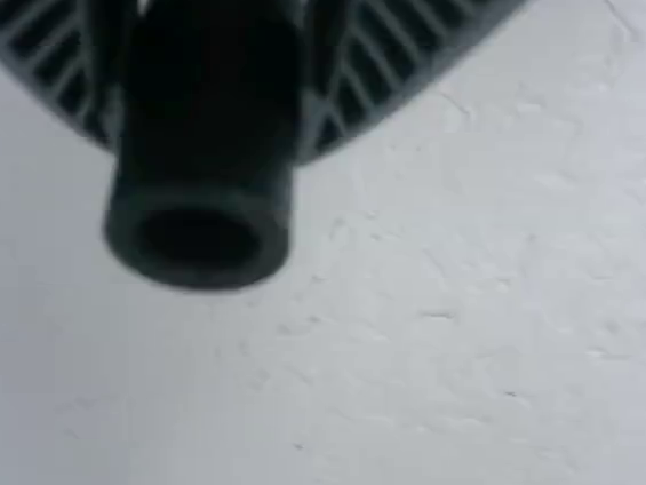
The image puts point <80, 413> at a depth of 0.26 metres.
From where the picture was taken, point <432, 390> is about 0.24 metres away.
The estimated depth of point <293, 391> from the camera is 0.25 metres.
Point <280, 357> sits 0.26 metres from the camera.
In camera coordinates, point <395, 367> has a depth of 0.25 metres.
